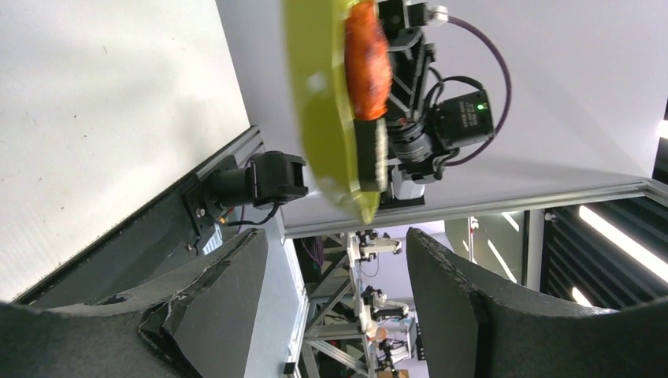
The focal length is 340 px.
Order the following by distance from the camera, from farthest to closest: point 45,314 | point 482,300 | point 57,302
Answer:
point 57,302
point 482,300
point 45,314

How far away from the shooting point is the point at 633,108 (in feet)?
2.530

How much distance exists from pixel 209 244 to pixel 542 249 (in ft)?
14.379

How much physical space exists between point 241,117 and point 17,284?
52.8 cm

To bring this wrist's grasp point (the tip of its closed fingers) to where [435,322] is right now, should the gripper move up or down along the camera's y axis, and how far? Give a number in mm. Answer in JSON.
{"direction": "down", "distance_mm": 21}

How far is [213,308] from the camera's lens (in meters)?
0.087

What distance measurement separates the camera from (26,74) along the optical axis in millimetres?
272

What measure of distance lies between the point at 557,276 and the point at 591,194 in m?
3.749

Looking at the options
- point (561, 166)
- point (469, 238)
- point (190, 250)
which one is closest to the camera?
point (190, 250)

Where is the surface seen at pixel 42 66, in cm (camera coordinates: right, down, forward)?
(-25.1, -10.7, 28.6)

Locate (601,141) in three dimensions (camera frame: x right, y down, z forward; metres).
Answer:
(0.625, -0.122, 0.802)

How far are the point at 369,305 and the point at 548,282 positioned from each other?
9.131 feet

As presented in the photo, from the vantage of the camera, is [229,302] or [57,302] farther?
[57,302]

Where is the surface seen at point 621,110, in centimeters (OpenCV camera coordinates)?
(64.9, -18.8, 77.4)

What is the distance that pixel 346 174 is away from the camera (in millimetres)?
158

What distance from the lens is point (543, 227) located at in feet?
12.739

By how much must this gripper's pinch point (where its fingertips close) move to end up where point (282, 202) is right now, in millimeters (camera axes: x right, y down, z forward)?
(-85, -3, 377)

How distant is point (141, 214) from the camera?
385mm

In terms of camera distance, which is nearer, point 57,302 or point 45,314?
point 45,314

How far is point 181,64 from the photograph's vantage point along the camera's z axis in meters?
0.509

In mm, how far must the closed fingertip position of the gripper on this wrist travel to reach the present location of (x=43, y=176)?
272

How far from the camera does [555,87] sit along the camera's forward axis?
0.755 meters

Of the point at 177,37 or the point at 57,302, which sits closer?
the point at 57,302

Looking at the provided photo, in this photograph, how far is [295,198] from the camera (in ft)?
1.767

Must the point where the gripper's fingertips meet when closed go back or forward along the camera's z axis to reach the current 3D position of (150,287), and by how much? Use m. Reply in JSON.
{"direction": "back", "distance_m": 0.068}

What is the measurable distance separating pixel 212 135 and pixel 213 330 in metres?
0.543

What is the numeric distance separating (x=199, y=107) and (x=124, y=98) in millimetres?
172
